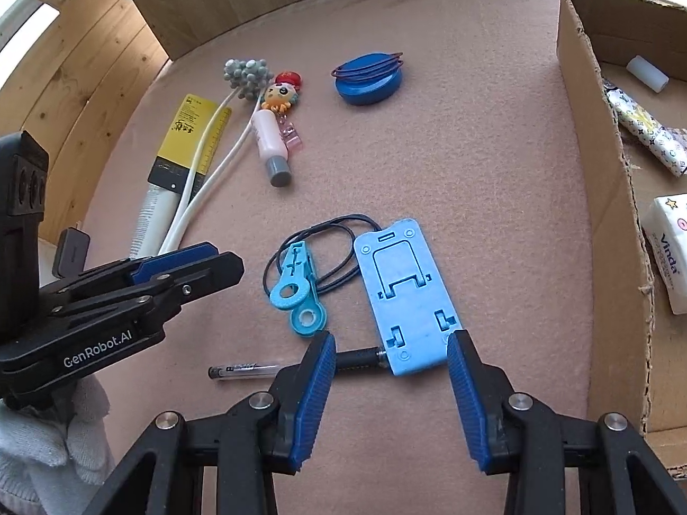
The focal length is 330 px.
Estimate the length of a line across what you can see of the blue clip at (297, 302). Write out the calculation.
Real size ≈ 4.4 cm
Edge pixels: (285, 257), (306, 336)
Size in pixels = √((306 - 285)² + (336 - 257)²) = 82 px
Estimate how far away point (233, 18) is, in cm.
34.9
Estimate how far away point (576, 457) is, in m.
0.060
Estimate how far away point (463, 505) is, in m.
0.120
